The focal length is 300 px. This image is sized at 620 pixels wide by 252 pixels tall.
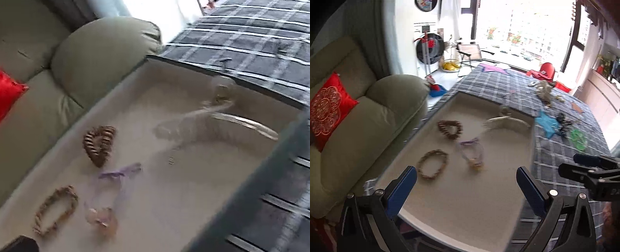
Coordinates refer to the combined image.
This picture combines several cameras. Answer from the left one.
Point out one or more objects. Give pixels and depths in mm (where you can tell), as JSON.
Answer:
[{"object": "clear bangle", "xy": [222, 124]}, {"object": "tan bead bracelet", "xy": [56, 211]}, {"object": "pendant", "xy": [103, 220], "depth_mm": 231}, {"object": "dark bead bracelet", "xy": [100, 144]}, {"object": "shallow beige tray", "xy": [178, 213], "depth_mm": 215}]

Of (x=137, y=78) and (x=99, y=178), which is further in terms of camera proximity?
(x=137, y=78)

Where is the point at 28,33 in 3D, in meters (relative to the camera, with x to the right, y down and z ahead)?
(-0.479, -0.361, 1.010)

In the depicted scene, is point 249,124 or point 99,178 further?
point 99,178

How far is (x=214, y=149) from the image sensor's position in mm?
243

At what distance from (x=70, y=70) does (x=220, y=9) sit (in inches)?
16.02

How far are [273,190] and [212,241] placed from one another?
0.201 ft

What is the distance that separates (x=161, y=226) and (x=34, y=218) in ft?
0.506

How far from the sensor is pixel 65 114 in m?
0.614

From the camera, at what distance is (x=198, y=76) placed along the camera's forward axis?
0.931 feet

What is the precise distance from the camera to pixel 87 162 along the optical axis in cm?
30.7

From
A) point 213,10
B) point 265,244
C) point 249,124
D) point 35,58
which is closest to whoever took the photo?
point 265,244

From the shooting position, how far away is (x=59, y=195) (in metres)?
0.293

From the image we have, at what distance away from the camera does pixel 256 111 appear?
233mm

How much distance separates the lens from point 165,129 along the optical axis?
0.840ft

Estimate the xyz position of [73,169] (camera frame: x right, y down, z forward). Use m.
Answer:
(-0.088, 0.043, 0.309)

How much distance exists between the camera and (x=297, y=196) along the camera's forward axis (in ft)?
0.606

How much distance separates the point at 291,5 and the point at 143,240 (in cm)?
37.3
